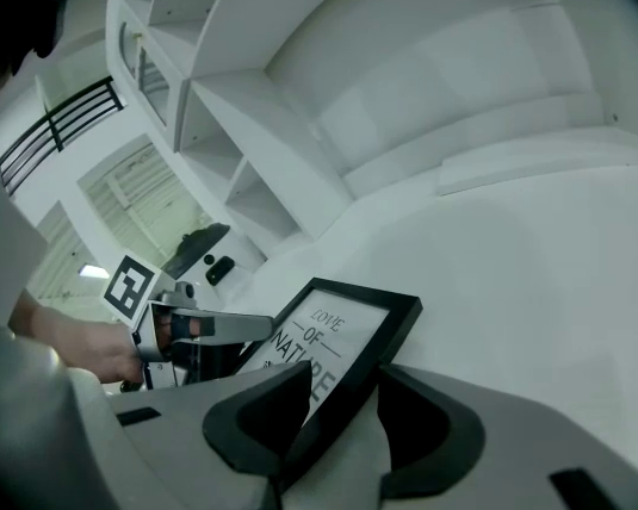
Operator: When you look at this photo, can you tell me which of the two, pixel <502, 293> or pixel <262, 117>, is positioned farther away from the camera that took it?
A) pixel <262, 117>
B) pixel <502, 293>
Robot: A
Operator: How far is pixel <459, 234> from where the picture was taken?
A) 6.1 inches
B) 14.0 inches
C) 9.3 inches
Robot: A
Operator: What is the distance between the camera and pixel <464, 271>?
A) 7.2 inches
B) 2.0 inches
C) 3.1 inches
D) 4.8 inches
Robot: D
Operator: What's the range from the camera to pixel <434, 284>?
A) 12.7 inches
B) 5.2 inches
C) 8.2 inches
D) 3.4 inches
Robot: B
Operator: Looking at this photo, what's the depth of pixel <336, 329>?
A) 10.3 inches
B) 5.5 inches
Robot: B
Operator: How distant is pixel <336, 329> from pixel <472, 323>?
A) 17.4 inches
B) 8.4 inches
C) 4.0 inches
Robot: C
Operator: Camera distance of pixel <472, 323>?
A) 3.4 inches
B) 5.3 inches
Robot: A
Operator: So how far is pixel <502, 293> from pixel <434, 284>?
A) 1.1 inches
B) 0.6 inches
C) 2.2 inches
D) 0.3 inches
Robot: C
